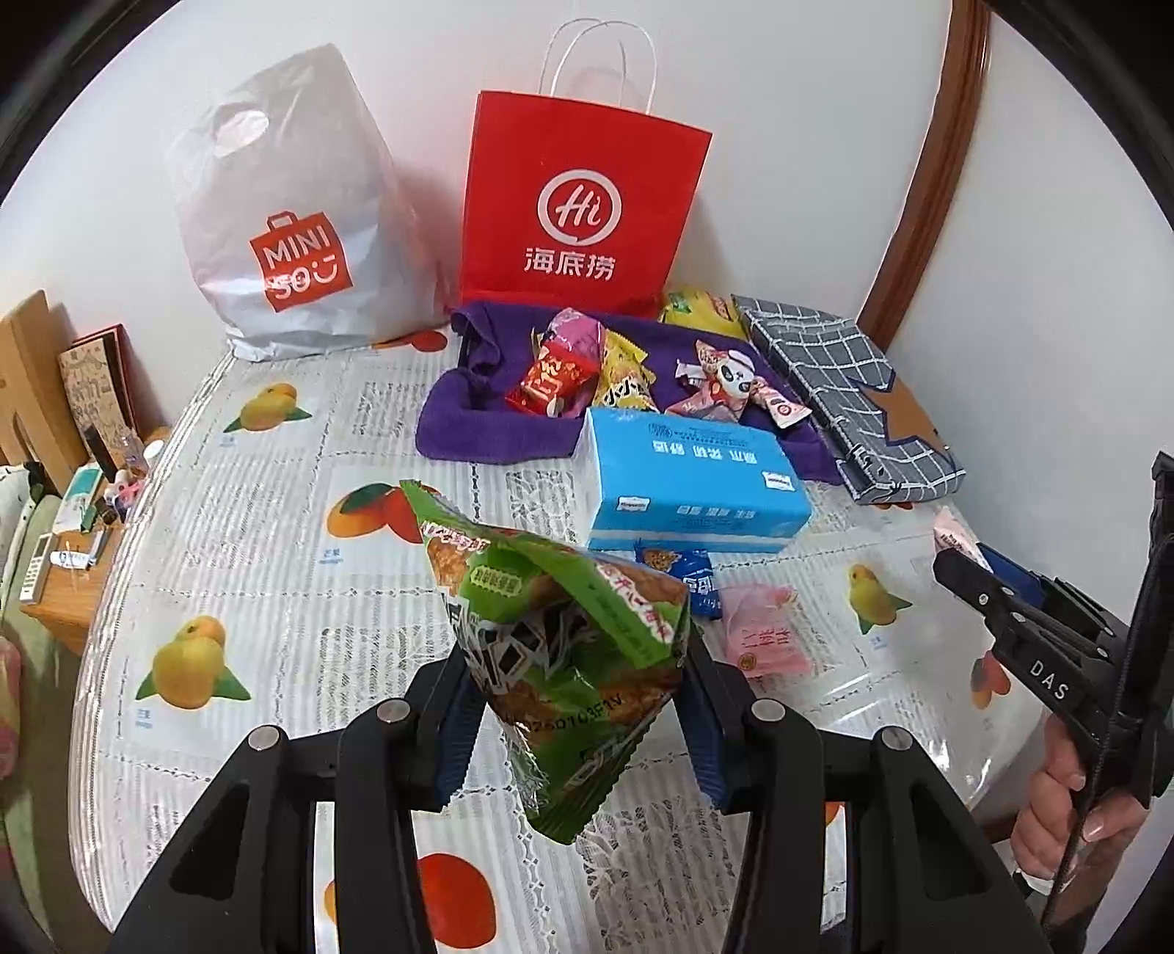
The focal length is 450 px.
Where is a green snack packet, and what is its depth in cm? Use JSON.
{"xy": [572, 641], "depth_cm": 7.9}
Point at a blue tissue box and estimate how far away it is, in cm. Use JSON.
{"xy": [670, 481], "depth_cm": 27.1}
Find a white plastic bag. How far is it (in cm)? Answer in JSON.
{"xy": [303, 246], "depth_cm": 30.5}
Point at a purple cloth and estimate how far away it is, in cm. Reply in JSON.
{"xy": [467, 419], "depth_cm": 31.1}
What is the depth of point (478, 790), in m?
0.185
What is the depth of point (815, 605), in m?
0.301
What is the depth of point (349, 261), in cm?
32.9
